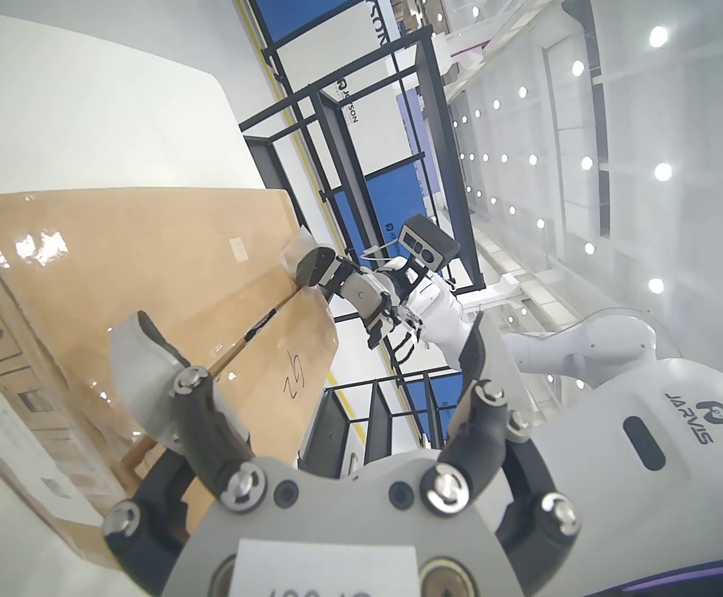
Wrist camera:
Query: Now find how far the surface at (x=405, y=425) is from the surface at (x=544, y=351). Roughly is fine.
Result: It's about 3.0 m.
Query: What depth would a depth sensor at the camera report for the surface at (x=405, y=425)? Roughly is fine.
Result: The depth is 3.2 m.
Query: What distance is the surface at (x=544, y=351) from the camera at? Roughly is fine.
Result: The depth is 0.5 m.
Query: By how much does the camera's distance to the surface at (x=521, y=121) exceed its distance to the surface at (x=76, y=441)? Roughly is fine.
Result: Approximately 4.3 m.
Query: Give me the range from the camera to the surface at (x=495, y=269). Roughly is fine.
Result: Somewhere near 5.5 m.
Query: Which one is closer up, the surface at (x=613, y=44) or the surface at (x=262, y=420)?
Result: The surface at (x=262, y=420) is closer to the camera.
